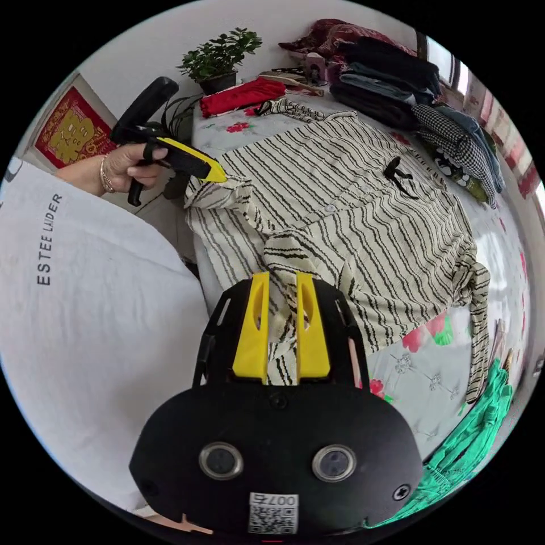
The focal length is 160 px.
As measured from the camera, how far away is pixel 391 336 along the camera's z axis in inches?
8.82

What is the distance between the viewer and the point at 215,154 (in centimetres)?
39.5

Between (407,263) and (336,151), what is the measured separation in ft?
1.105

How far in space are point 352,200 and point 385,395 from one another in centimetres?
39.7

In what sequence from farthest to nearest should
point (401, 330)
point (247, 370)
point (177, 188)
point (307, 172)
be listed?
point (177, 188) > point (307, 172) > point (401, 330) > point (247, 370)

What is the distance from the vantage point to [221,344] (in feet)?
0.227

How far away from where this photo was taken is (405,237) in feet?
0.841

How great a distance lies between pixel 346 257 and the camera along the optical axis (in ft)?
0.877

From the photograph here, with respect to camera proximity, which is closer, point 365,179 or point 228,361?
point 228,361

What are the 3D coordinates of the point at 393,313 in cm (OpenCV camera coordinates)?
(21.5, 6.3, 23.2)

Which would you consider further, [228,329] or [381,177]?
[381,177]

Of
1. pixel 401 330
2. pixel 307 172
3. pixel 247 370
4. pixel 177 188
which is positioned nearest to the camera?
pixel 247 370

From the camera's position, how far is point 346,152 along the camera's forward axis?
32.5 centimetres

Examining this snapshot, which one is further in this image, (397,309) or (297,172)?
(297,172)

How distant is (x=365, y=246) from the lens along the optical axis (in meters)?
0.269

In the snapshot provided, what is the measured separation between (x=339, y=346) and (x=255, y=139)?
574 millimetres

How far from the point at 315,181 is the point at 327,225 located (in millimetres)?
127

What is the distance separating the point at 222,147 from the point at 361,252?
51.9 cm

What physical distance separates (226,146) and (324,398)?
607 mm

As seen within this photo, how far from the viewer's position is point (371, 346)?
22.5 cm

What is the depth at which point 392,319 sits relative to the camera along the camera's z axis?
22.9cm

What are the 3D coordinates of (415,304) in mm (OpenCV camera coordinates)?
(270, 50, 227)

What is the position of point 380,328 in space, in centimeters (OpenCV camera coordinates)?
(18.4, 8.6, 22.8)
